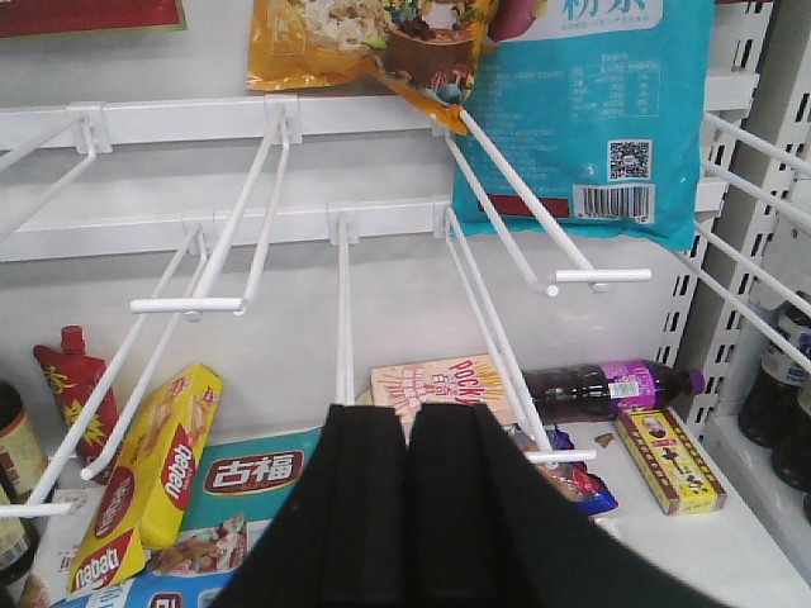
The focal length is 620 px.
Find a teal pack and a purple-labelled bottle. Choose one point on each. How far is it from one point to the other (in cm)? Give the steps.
Teal pack: pixel (587, 95), depth ≈ 43.3 cm
Purple-labelled bottle: pixel (592, 392), depth ≈ 68.3 cm
Offset in the image plane ≈ 25.8 cm
Depth offset = 68.3 − 43.3 = 25.0 cm
Distance = √(offset in the image plane² + depth offset²) = √(25.8² + 25.0²) = 35.9 cm
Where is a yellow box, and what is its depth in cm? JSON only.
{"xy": [142, 507], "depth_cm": 50.3}
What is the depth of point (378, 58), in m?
0.435
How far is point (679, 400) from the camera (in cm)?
77.7
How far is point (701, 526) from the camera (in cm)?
58.7
